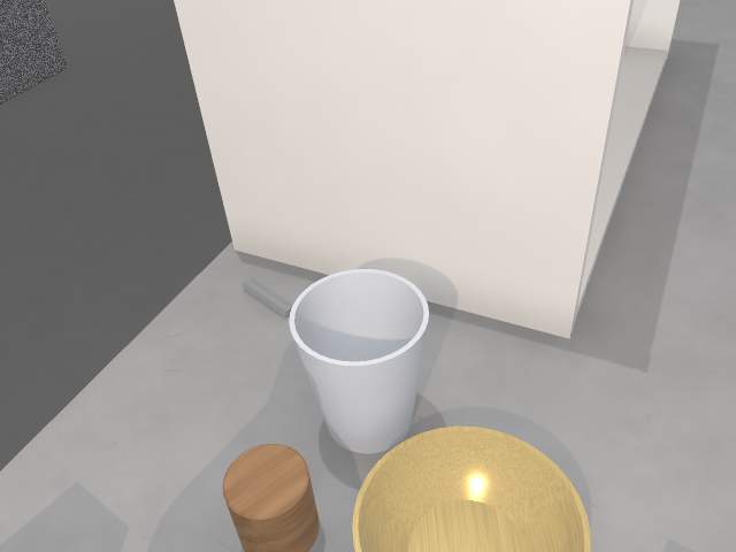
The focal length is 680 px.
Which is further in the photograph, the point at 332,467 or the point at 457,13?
the point at 332,467

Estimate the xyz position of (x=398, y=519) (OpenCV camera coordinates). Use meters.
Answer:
(0.017, 0.134, 0.374)

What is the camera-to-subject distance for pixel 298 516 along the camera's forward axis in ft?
1.143

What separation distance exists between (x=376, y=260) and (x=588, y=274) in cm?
16.1

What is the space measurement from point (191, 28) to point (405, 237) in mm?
206

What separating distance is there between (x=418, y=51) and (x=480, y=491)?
25.8cm

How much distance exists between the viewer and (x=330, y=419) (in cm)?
40.6

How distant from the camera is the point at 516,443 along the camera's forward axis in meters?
0.377

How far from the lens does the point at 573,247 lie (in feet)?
1.425

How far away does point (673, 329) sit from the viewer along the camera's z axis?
0.484 m

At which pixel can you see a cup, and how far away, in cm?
(362, 332), 43.3 cm

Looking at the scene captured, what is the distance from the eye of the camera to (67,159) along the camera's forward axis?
2169 mm

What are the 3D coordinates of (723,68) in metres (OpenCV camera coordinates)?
(0.420, -0.245, 0.799)

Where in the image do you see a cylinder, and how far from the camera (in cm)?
(271, 500), 34.2 cm

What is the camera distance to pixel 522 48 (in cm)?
37.0

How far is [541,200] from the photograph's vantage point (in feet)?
1.389

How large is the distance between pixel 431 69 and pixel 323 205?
14.6 cm

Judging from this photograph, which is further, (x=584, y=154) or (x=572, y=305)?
(x=572, y=305)

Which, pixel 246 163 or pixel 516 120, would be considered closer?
pixel 516 120
